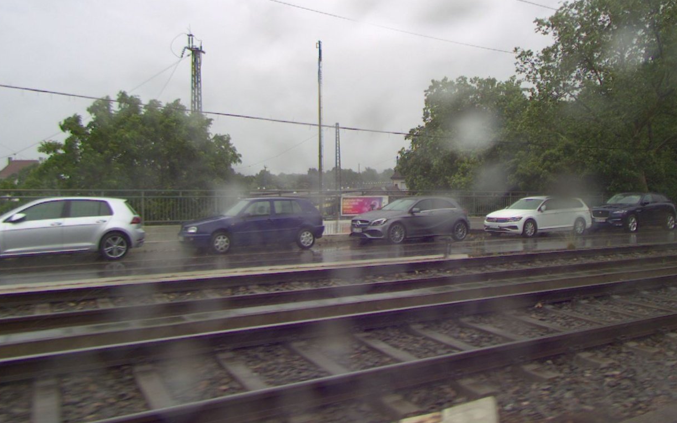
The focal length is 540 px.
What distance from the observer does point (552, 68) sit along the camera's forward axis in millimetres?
33605

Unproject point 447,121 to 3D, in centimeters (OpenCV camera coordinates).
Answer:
(1283, -1012, 6289)

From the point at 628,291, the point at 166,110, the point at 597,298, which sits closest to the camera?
the point at 597,298

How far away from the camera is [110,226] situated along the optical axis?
13.1 m

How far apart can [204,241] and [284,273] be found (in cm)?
621

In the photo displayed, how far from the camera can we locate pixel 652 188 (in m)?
35.0

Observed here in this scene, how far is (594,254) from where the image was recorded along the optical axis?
11.4 meters

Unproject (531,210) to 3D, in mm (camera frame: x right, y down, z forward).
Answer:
(7007, -23, 19528)

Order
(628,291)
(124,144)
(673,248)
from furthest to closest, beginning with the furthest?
(124,144) > (673,248) > (628,291)

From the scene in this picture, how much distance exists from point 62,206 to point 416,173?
5580 cm

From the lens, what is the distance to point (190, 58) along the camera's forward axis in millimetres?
36396

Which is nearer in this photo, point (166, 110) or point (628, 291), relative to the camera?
point (628, 291)

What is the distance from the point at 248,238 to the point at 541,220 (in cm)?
1114

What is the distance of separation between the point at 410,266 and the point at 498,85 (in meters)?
57.4

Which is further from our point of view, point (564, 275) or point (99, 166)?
point (99, 166)

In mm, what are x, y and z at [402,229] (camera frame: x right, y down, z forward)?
(1985, 526, 16862)

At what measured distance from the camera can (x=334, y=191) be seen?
2300 centimetres

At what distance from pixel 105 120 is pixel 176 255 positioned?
33.4 feet

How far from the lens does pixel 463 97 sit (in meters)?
64.9

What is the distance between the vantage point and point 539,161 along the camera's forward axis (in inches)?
1235

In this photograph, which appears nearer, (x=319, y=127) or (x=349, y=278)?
(x=349, y=278)

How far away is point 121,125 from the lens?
23671 mm

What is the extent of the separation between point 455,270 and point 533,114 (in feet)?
103
